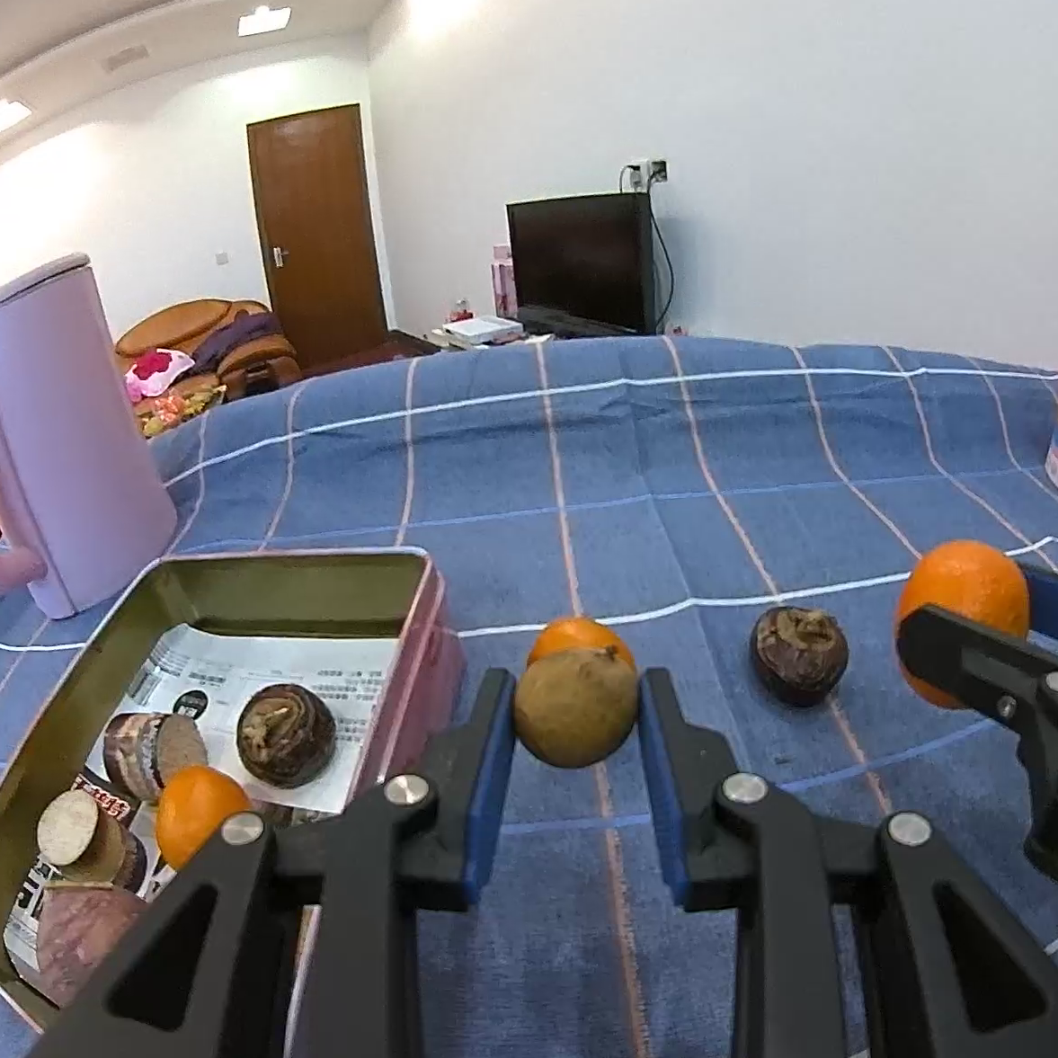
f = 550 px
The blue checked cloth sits thirty-two centimetres from the camera.
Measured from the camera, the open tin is eighteen centimetres away.
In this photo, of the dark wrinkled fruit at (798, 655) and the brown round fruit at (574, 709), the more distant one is the dark wrinkled fruit.
